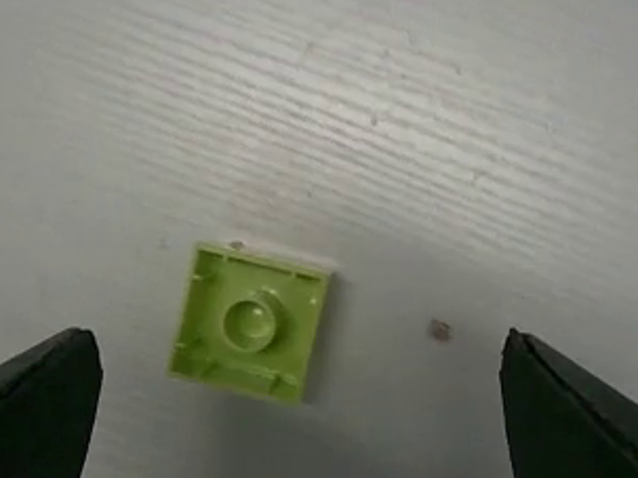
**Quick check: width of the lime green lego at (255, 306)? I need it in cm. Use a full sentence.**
In reality, the lime green lego at (255, 306) is 3.1 cm wide.

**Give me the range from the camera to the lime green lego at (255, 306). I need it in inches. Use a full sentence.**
The lime green lego at (255, 306) appears at a camera distance of 7.8 in.

